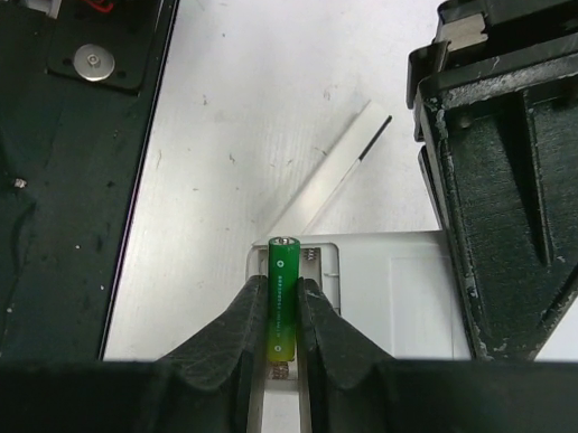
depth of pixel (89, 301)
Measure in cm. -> 31.4 cm
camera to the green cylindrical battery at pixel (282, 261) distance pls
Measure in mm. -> 136 mm
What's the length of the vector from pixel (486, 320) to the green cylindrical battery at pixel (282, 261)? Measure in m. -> 0.061 m
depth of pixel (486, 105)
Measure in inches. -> 4.5 in
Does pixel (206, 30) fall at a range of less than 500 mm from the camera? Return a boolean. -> True
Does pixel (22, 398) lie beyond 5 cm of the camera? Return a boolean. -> False
